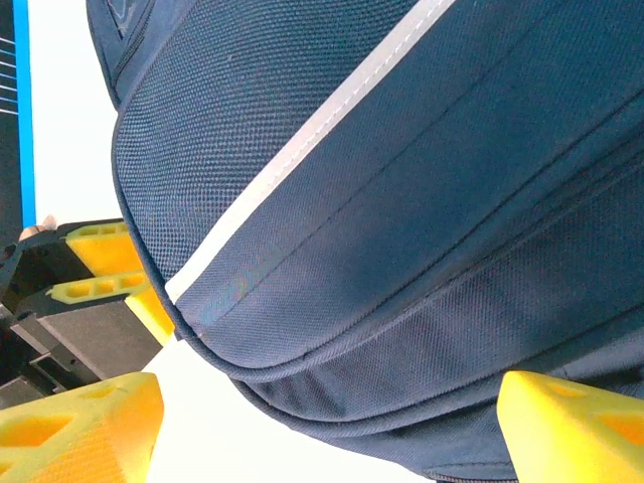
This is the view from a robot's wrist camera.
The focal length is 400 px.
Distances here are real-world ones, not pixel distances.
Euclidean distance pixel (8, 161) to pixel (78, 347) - 60 centimetres.
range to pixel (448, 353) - 11 centimetres.
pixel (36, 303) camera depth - 18 centimetres.
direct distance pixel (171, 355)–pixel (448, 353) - 34 centimetres.
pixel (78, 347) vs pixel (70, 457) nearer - Pixel (70, 457).
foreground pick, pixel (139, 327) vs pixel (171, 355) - Pixel (139, 327).
